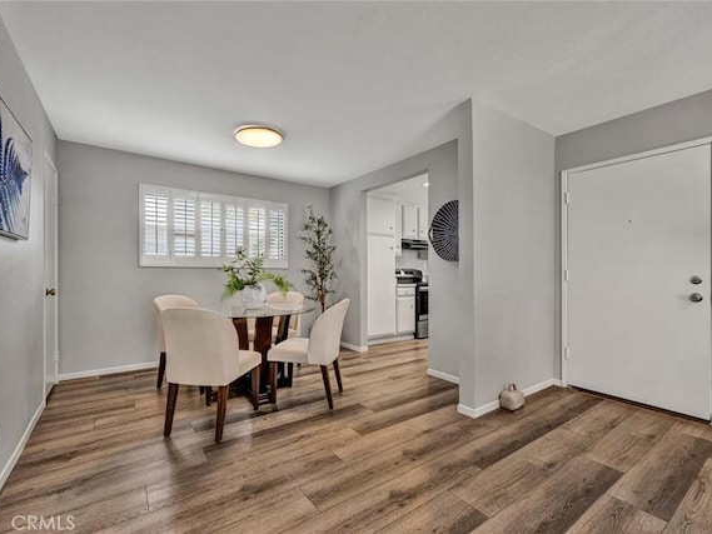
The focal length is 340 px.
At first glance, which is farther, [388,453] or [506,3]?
[388,453]

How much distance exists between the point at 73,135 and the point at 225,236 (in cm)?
179

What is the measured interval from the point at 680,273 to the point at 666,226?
0.37 meters

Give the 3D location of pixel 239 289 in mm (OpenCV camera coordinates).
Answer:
(-1030, 200, 2921)

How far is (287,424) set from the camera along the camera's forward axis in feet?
7.99

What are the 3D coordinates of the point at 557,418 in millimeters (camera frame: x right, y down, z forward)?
(1524, 1153, 2621)

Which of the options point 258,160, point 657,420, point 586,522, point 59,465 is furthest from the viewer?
point 258,160

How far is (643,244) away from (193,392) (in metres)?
4.13

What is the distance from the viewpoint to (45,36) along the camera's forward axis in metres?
1.84

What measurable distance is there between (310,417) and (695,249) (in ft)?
10.2

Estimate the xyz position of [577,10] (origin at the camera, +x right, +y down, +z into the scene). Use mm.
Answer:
(1125, -1307, 1765)

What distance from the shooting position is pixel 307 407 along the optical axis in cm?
276

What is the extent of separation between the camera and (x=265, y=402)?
111 inches

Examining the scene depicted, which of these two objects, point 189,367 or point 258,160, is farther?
point 258,160

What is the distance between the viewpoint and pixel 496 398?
2.80 metres

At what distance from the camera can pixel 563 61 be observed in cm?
220

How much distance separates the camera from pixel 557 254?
3351 mm

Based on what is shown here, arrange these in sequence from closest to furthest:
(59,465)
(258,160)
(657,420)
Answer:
1. (59,465)
2. (657,420)
3. (258,160)

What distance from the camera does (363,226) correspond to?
15.5 ft

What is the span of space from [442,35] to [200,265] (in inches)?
137

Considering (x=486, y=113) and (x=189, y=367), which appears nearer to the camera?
(x=189, y=367)

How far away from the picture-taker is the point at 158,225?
382 centimetres

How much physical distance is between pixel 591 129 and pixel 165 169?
4448 millimetres
